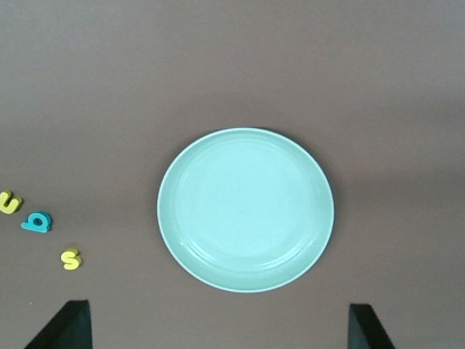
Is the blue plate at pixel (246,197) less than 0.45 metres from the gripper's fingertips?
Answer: Yes
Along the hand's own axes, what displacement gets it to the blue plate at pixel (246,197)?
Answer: 0.006 metres to the right, then 0.032 metres down, then 0.348 metres forward
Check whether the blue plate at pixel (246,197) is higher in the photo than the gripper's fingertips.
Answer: Yes
